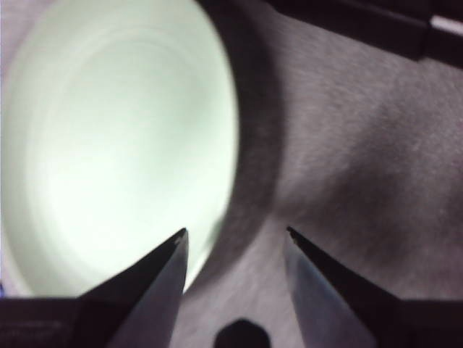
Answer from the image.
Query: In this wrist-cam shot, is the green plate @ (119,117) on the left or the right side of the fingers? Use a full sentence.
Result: To bring the tool in line with the green plate, nudge it left.
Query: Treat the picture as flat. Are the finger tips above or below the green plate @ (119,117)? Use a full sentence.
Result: The finger tips appear below the green plate @ (119,117) in the picture.
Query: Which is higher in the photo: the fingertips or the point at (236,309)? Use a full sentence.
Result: In the photo, the fingertips appear higher than the point at (236,309).
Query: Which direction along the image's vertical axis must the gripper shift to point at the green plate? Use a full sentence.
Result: To point straight at the green plate, the robot's hand shifts in its camera picture up.
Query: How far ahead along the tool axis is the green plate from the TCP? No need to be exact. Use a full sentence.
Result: Only counting the approach direction, the green plate is forward of the fingertip plane by 0.09 m.
